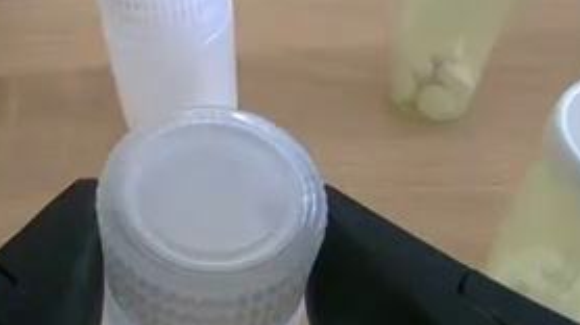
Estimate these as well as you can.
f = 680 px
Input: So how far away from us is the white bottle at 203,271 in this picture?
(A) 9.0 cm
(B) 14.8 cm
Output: (A)
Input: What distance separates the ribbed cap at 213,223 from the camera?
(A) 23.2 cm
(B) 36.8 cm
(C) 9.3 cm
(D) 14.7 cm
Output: (C)
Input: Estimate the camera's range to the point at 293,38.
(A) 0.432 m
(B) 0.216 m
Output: (B)
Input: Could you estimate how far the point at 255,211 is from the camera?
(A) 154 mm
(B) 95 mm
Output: (B)
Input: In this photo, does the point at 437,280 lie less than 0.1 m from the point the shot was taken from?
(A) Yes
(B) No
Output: (A)
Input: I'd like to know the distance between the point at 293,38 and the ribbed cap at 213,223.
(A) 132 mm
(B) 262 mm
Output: (A)
